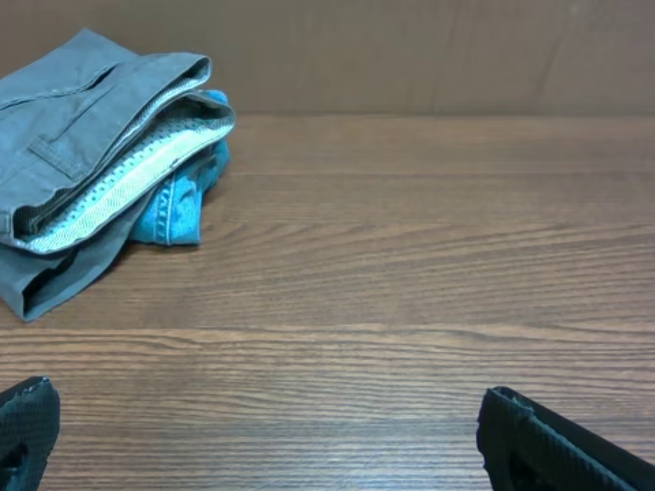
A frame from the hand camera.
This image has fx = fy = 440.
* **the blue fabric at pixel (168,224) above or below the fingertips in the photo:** above
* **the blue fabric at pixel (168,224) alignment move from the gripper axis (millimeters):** left by 85; down by 71
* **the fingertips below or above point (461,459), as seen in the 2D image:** above
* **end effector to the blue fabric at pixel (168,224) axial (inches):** 10.4
